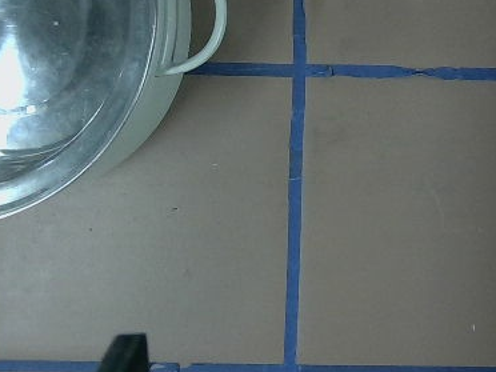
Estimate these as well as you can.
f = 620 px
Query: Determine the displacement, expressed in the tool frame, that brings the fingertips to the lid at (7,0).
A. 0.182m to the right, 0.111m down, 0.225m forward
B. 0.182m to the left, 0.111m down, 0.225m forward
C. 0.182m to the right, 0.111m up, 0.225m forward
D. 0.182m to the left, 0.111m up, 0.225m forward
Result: D
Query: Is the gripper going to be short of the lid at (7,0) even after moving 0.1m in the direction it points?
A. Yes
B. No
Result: A
